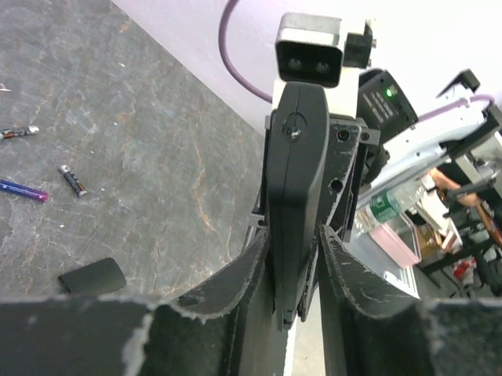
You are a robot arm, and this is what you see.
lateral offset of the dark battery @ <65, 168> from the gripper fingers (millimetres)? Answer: 275 mm left
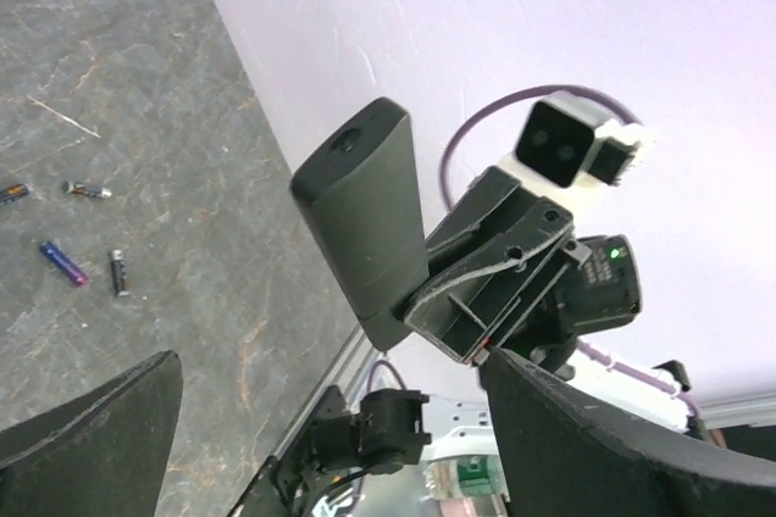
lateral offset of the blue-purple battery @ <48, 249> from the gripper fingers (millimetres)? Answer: 223 mm left
